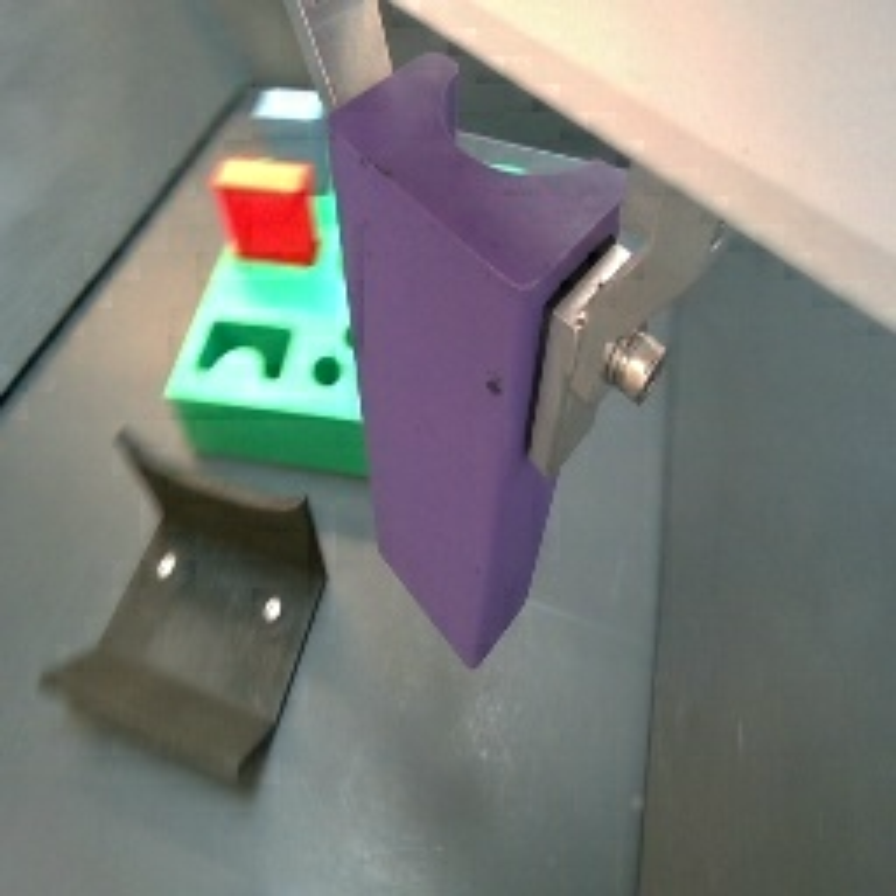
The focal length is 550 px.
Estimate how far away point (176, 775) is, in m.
0.30
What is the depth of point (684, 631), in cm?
31.9
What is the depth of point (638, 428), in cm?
41.1
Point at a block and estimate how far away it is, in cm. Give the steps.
Location: (267, 208)
Edges: (222, 211), (313, 211)
Size in pixels = 313 - 222 = 91 px
Actual size ≈ 6.6 cm
Distance from the camera = focal length * actual size / size in pixels = 550 * 6.6 / 91 = 39.9 cm
